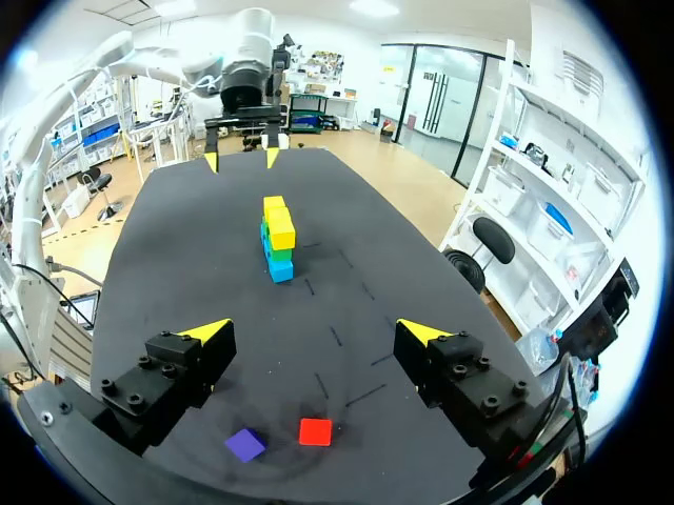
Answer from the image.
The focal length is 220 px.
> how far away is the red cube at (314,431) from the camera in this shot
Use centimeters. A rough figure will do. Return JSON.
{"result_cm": 16}
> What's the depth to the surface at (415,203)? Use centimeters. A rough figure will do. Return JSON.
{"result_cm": 226}
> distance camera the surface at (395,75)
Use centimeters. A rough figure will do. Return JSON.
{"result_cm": 351}
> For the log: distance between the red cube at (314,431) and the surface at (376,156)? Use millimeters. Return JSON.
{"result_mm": 3579}
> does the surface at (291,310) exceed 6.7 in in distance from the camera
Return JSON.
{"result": true}
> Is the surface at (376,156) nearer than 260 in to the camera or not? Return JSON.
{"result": true}
